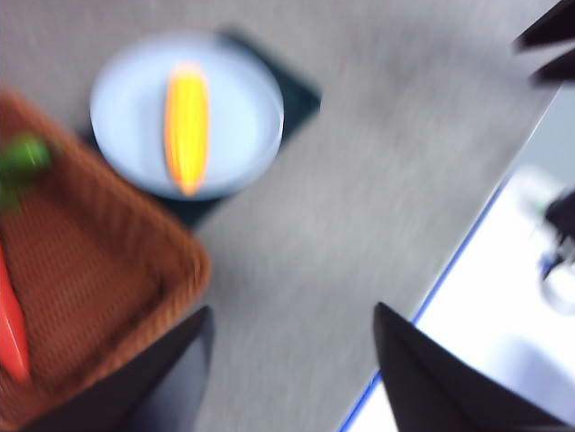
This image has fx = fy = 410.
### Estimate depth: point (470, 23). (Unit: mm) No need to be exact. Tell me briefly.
Close to 637 mm.

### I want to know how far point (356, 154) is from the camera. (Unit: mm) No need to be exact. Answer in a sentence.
It's roughly 504 mm from the lens.

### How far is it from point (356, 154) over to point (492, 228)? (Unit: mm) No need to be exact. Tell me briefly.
approx 183 mm

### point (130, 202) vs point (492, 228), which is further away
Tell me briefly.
Point (492, 228), I'd say.

